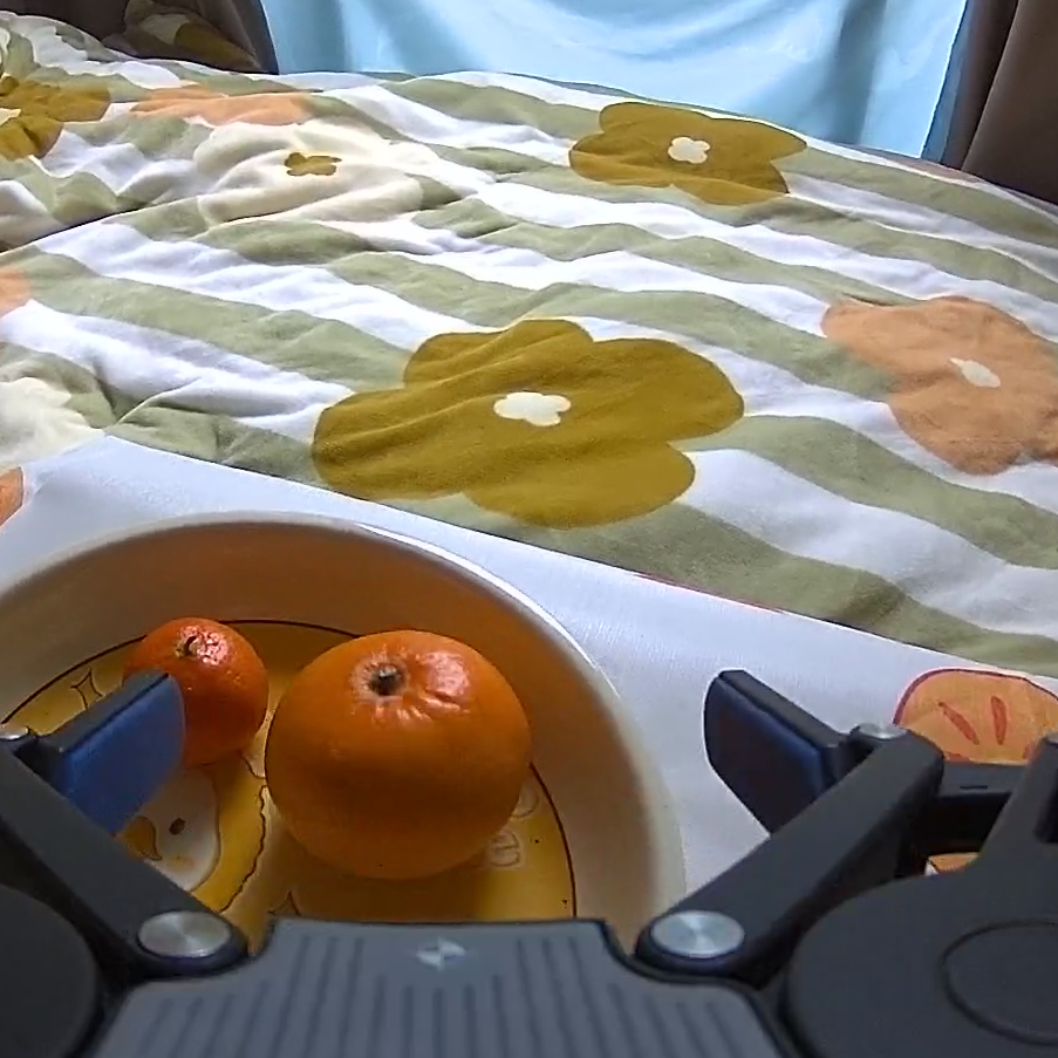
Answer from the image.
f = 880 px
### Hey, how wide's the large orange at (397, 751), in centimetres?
5.6cm

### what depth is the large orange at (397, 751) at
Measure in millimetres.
167mm

